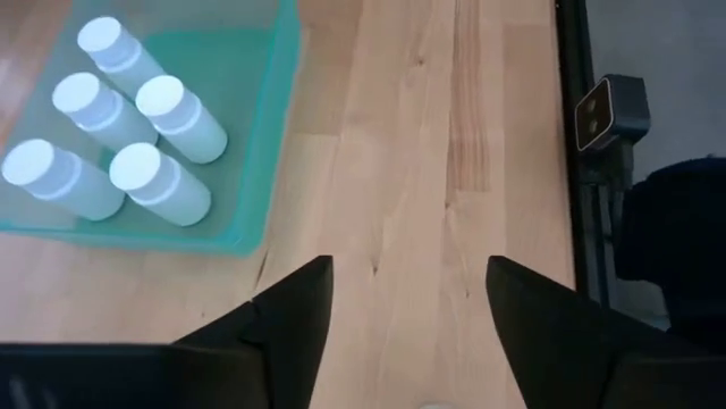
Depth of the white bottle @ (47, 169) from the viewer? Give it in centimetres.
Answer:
25 cm
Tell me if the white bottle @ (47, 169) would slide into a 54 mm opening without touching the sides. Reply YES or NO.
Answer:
YES
